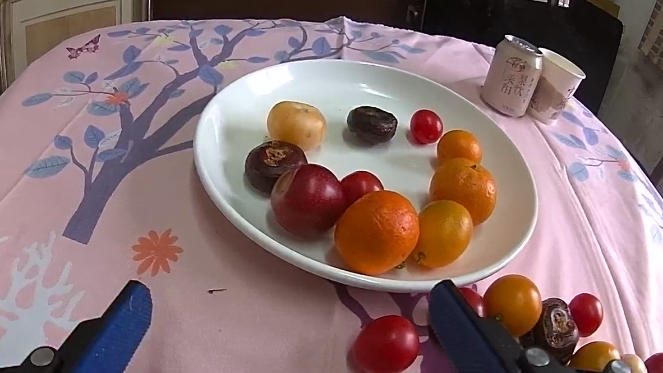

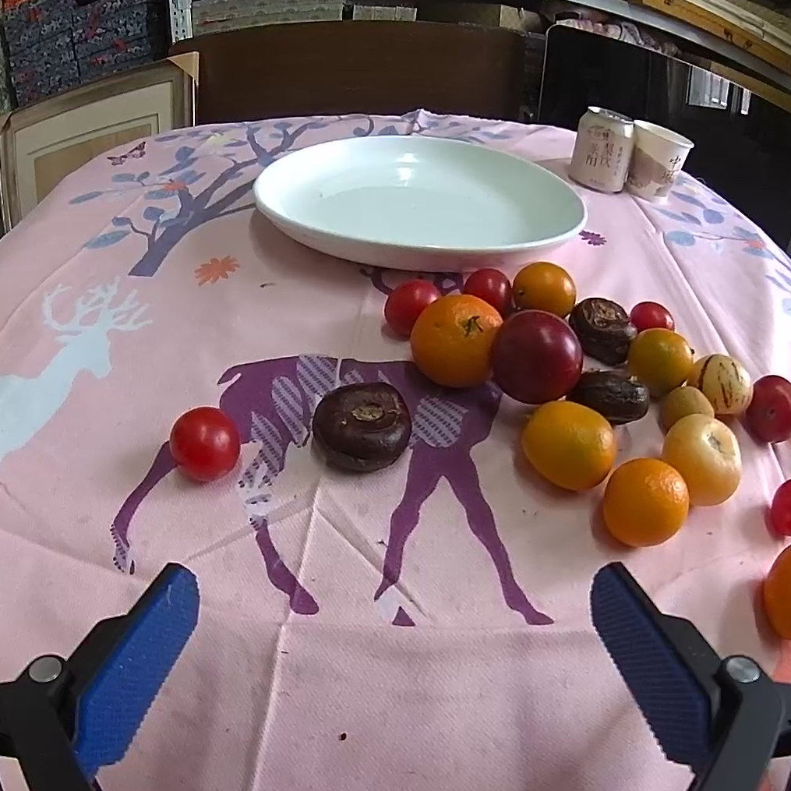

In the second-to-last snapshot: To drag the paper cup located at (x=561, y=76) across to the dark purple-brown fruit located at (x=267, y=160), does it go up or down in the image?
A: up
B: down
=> B: down
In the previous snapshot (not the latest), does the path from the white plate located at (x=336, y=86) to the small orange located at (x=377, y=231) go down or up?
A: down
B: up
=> A: down
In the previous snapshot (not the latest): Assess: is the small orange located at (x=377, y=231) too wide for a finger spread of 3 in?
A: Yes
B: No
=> B: No
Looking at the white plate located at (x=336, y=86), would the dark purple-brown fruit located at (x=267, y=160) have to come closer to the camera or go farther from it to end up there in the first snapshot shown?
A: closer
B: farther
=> B: farther
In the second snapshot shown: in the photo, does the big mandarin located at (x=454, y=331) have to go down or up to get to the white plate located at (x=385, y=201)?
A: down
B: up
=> B: up
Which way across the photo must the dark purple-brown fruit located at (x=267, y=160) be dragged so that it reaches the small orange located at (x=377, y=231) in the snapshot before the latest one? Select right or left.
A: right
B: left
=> A: right
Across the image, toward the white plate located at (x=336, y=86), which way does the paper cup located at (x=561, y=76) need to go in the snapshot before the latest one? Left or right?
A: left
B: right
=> A: left
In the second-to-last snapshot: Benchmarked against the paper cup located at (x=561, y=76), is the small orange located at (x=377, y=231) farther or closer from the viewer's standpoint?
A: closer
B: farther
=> A: closer
